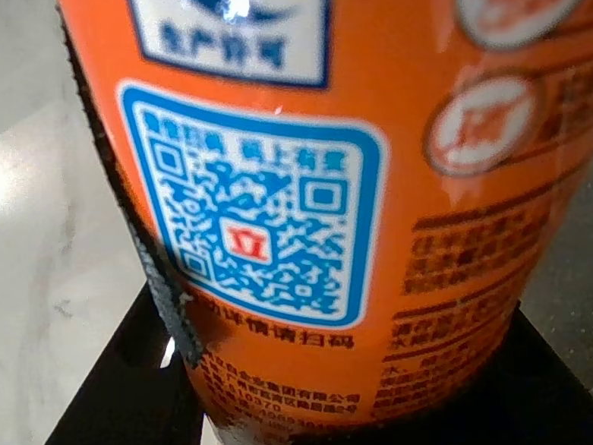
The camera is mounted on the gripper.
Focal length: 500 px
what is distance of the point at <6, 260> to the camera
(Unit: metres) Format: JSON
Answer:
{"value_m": 0.342}
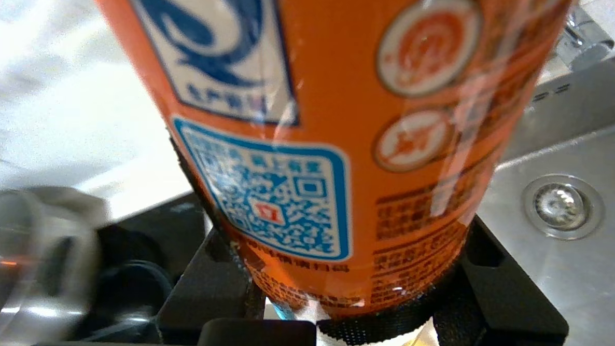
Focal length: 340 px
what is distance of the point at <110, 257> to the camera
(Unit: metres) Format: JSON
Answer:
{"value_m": 0.550}
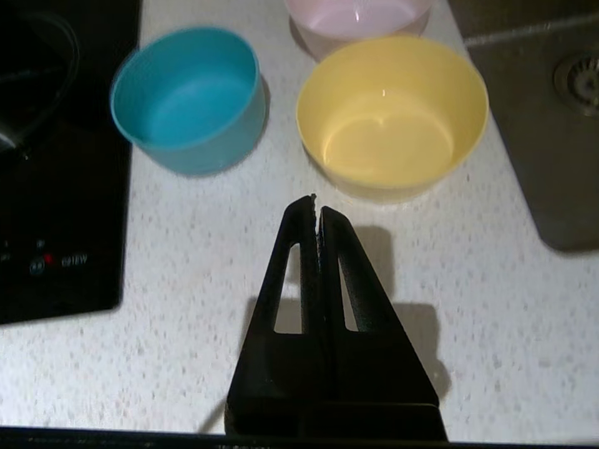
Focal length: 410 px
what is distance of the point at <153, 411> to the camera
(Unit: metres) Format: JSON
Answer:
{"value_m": 0.264}
